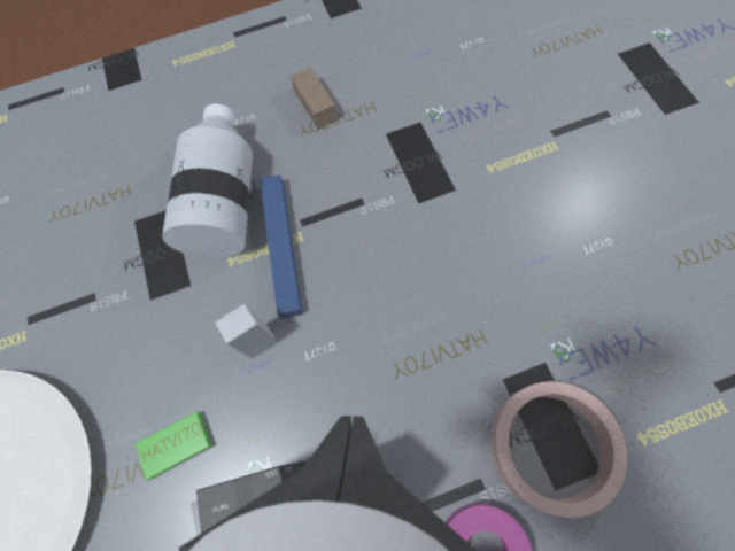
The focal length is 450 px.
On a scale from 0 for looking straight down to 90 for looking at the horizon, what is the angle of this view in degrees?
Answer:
21 deg
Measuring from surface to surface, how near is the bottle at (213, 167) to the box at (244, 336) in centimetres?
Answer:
6.9 cm
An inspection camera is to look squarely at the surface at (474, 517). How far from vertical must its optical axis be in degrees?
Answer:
0 deg
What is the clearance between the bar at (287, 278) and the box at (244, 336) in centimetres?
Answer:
1.3 cm
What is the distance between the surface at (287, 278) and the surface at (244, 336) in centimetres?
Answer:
7.7 cm
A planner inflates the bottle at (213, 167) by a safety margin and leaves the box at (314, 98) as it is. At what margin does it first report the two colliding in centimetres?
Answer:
7.1 cm
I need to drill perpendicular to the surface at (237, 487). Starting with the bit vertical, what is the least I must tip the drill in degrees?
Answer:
0 deg
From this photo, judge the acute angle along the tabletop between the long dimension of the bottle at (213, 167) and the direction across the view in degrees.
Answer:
89 deg
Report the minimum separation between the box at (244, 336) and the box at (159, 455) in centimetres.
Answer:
6.0 cm
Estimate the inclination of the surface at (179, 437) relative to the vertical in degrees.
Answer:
90 deg
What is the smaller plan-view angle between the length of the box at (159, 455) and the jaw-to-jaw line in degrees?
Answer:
28 deg
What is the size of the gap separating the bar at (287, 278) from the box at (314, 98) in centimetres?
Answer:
7.2 cm
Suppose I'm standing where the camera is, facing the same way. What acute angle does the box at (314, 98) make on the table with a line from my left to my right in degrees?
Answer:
62 deg
